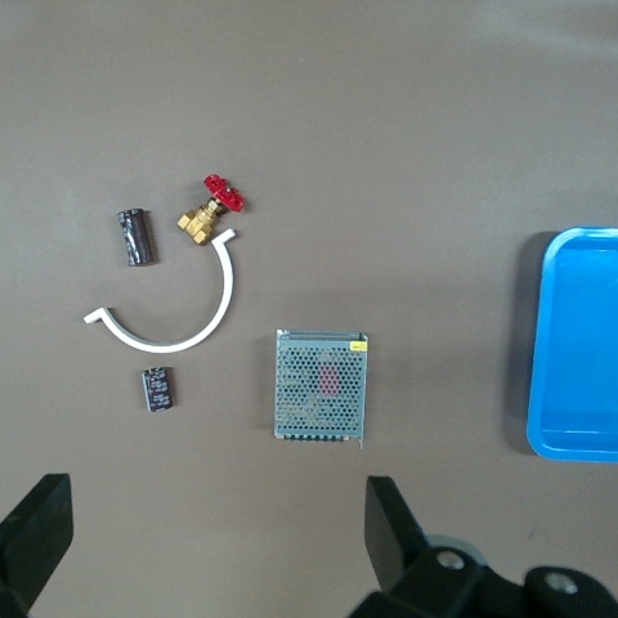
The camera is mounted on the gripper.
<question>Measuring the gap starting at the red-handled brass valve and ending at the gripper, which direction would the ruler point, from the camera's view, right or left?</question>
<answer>right</answer>
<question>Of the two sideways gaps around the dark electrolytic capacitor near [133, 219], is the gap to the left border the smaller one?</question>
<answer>yes</answer>
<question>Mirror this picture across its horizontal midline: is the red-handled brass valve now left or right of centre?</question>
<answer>left</answer>
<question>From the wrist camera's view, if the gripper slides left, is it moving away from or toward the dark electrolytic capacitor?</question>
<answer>toward</answer>
